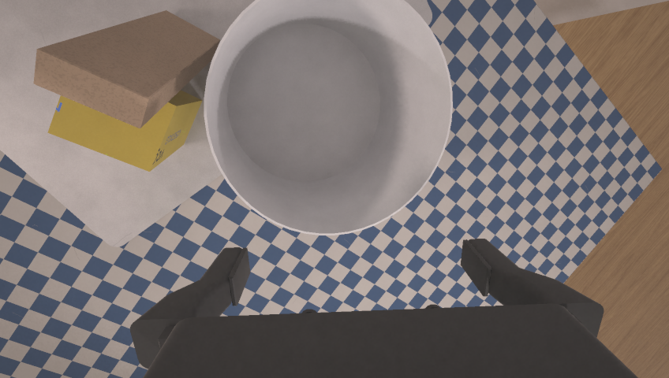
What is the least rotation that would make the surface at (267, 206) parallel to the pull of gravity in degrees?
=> 1
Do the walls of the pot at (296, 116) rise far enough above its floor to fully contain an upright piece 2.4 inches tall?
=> Yes.
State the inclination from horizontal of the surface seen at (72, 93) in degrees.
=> 19
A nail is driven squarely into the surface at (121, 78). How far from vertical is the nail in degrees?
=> 71
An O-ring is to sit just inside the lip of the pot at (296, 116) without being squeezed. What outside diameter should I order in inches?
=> 5.2
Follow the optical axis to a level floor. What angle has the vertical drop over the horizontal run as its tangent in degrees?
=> 69
